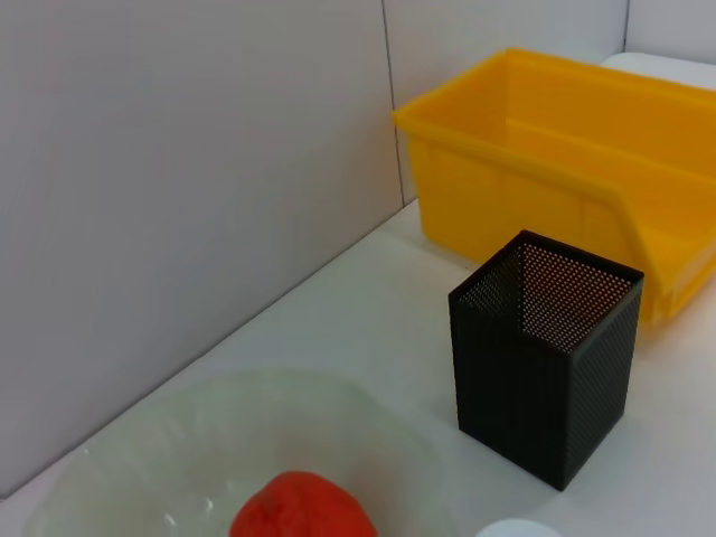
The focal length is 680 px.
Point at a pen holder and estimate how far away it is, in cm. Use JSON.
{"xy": [548, 358], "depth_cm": 32.5}
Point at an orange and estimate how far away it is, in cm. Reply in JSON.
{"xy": [302, 510], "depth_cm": 32.2}
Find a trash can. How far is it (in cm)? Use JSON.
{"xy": [581, 201], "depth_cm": 41.9}
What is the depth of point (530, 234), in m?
0.39
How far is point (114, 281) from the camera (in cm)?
42.8
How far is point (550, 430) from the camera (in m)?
0.35
